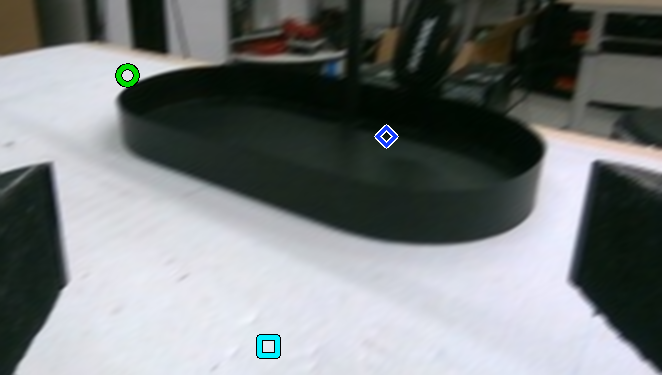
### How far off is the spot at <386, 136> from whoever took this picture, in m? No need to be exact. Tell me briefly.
About 0.40m from the camera.

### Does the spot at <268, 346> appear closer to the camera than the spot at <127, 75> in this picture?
Yes

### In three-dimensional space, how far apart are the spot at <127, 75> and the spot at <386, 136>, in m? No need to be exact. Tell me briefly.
Best guess: 0.32m.

